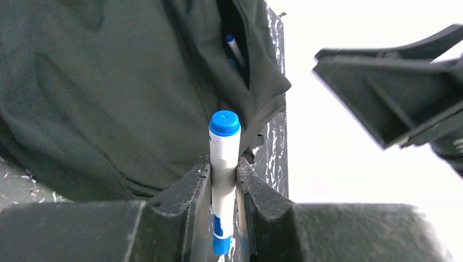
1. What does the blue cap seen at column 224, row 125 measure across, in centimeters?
1.4 centimeters
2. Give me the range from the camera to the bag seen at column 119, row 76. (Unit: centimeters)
22.7 centimeters
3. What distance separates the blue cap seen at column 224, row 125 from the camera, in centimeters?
11.0 centimeters
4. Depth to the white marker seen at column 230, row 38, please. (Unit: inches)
11.0 inches
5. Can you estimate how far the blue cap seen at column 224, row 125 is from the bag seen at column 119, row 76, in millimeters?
164 millimeters
